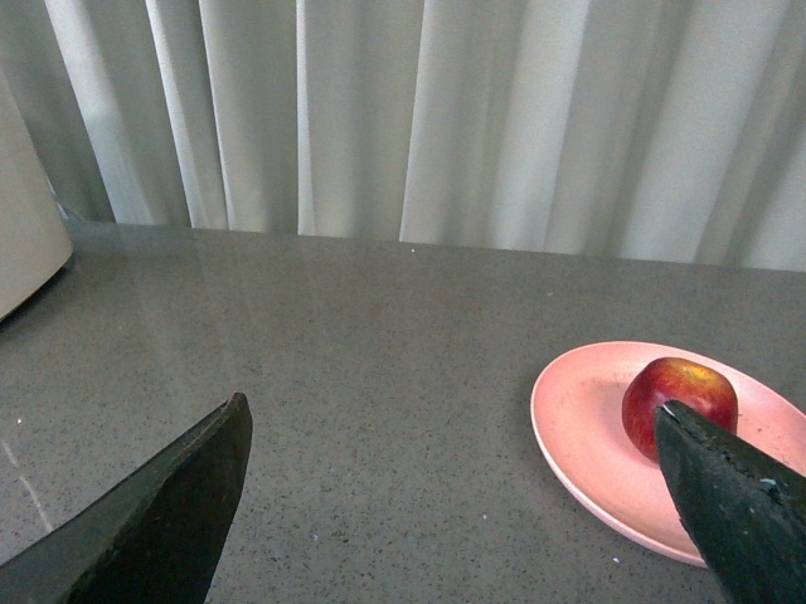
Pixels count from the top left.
The forward offset of the plate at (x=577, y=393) from the gripper's fingertips along the tool axis is 27.8 centimeters.
Relative to my fingers, the apple is on my right.
Measured left/right from the fingertips, the plate sits 15.0 centimeters to the right.
